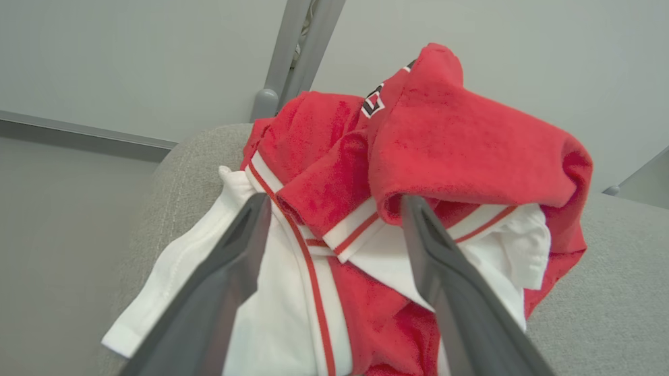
Is point (x=23, y=104) set back farther from the camera than point (x=15, y=288)? True or false? Answer: true
Is point (x=469, y=280) set back farther from the camera than point (x=319, y=46)? True or false? Answer: false
Is point (x=622, y=65) set back farther from the camera than point (x=359, y=286)? True or false? Answer: true
Need depth of point (x=36, y=3) from the camera. Answer: 40.7 cm
How much distance lies between point (x=359, y=286) and point (x=23, y=104), point to point? Answer: 64.3 cm
Measure how far point (x=319, y=46) and point (x=469, y=280) are from each other. Answer: 51.4 cm
What's the distance between point (x=15, y=288) and point (x=622, y=65)? Answer: 107.1 cm
